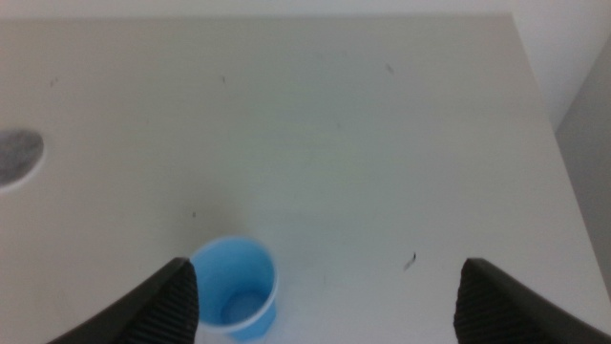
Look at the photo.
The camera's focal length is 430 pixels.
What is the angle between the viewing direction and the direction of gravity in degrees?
37

